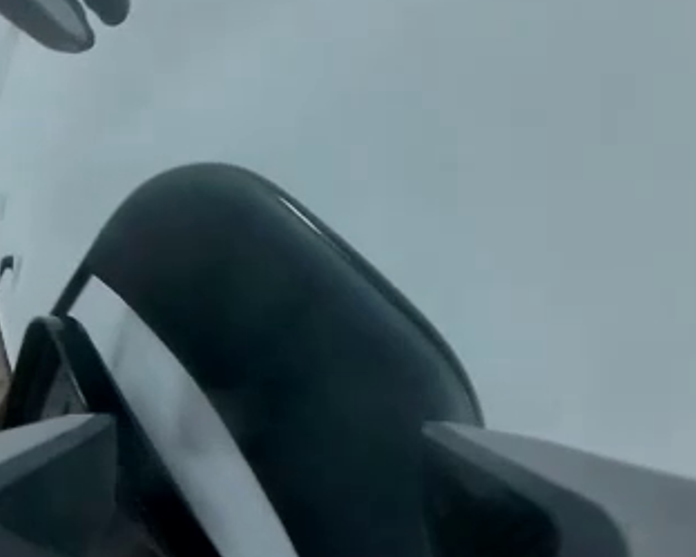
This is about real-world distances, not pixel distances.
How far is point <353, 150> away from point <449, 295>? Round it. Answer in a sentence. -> The actual distance between point <353, 150> and point <449, 295> is close to 12 centimeters.
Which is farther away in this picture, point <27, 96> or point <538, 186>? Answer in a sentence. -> Of the pair point <27, 96> and point <538, 186>, the one farther out is point <27, 96>.
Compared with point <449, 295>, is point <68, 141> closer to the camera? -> No.
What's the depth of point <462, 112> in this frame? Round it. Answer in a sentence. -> Seen from the camera, point <462, 112> lies at a depth of 21 centimeters.
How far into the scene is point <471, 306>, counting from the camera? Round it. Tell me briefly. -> The camera is separated from point <471, 306> by 22 centimeters.
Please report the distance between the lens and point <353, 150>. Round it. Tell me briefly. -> The distance from the camera to point <353, 150> is 24 centimeters.
